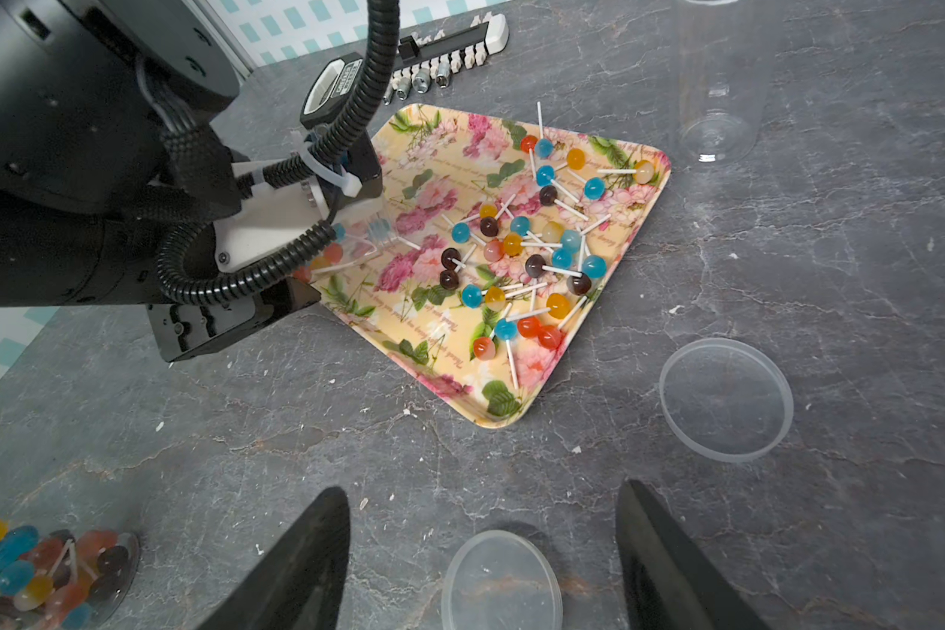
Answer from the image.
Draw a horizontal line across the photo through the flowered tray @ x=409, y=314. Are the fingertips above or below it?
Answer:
below
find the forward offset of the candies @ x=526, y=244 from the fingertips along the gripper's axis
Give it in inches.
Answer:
7.9 inches
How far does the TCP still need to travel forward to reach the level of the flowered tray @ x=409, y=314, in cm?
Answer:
19.8 centimetres
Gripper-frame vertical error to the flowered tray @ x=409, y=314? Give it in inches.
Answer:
down: 2.4 inches
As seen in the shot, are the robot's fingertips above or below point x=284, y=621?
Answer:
above
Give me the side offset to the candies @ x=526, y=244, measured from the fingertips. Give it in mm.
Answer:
right: 31 millimetres
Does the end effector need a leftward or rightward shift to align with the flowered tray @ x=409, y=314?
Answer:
left
